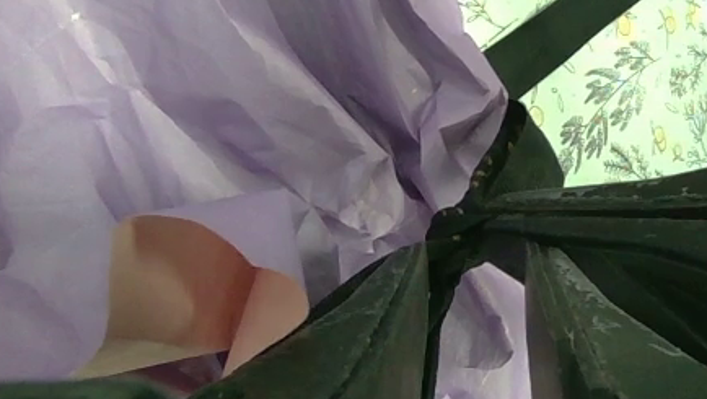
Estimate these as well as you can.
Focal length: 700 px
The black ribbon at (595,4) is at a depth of 0.31 metres.
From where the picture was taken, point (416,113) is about 0.18 metres away.
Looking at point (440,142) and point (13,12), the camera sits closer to point (13,12).
